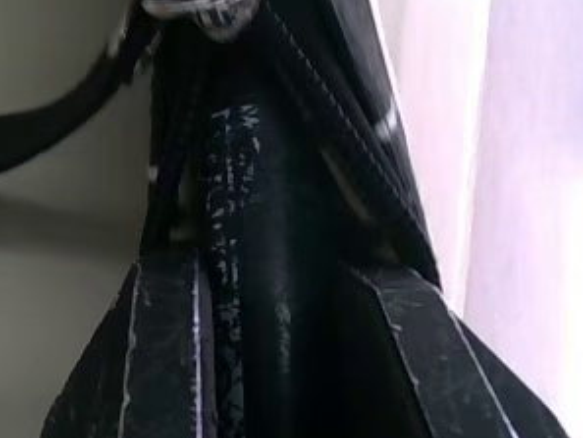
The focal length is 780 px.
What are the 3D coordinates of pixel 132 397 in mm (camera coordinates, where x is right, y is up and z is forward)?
(-13, -15, 63)

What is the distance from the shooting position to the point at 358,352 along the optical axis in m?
0.080

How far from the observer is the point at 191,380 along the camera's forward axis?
65mm

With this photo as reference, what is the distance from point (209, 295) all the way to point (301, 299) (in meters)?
0.010

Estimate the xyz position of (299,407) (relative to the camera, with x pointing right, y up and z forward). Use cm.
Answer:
(0.1, -1.9, 8.0)

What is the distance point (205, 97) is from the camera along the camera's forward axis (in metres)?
0.094

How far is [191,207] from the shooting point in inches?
3.67

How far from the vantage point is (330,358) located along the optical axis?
0.085 m

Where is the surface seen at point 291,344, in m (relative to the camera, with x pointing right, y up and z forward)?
(0.000, -0.013, 0.083)

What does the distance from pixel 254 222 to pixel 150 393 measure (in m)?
0.029

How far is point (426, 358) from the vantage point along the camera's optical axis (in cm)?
7.1

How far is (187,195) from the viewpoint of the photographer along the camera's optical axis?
94mm

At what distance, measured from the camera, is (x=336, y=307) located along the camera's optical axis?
88mm

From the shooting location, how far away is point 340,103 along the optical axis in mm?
97

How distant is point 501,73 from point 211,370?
0.765ft

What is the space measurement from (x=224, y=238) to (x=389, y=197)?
0.88 inches

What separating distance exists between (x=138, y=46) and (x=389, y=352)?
51 mm
